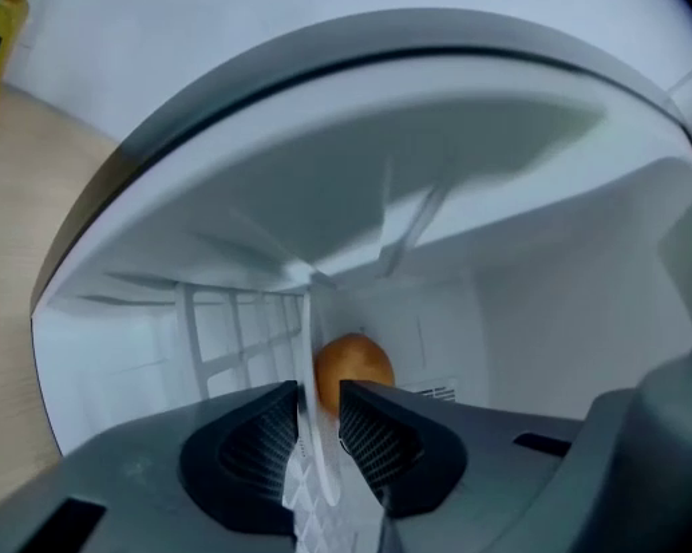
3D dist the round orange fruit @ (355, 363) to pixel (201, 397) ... 9.9cm
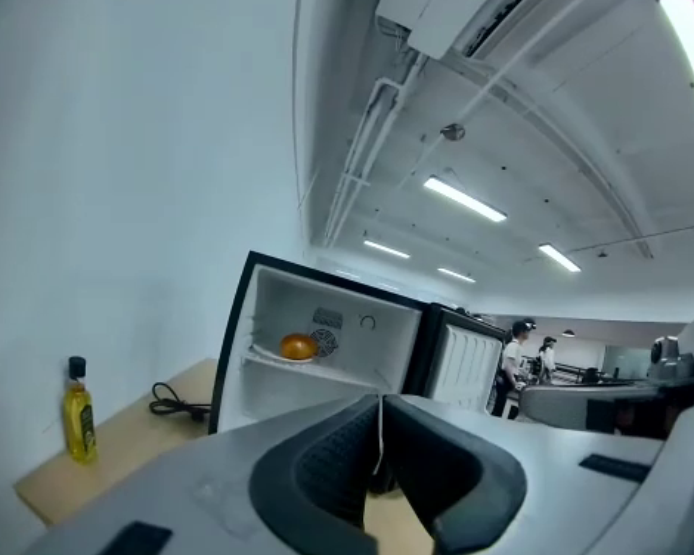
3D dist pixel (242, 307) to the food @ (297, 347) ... 15.6cm
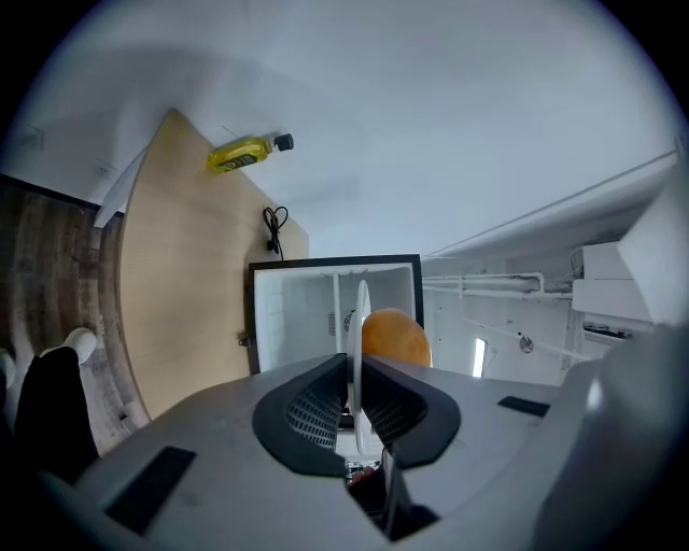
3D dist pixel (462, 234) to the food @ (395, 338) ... 134.0cm
